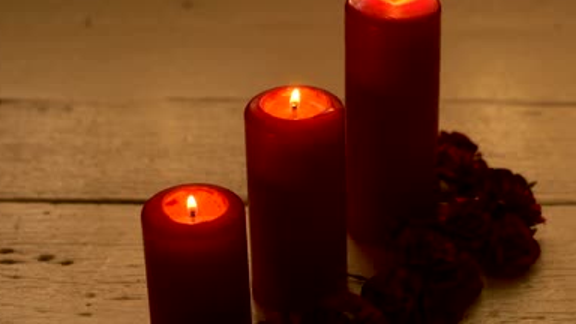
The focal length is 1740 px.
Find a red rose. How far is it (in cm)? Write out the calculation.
Pixel: (510, 248)
Edge pixels: (500, 276), (519, 218)
Span in the image = √((519 - 500)² + (276 - 218)²) = 61 px
True span ≈ 4.5 cm
Distance from the camera = focal length · true span / span in the image = 1740 · 4.5 / 61 = 128.4 cm
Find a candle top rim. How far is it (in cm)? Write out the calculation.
Pixel: (396, 6)
Edge pixels: (347, 0), (440, 3)
Span in the image = √((440 - 347)² + (3 - 0)²) = 93 px
True span ≈ 6.7 cm
Distance from the camera = focal length · true span / span in the image = 1740 · 6.7 / 93 = 125.4 cm
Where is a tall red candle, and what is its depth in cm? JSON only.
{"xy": [390, 107], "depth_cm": 125.6}
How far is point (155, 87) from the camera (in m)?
1.539
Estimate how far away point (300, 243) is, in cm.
120.8
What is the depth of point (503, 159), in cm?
141.5
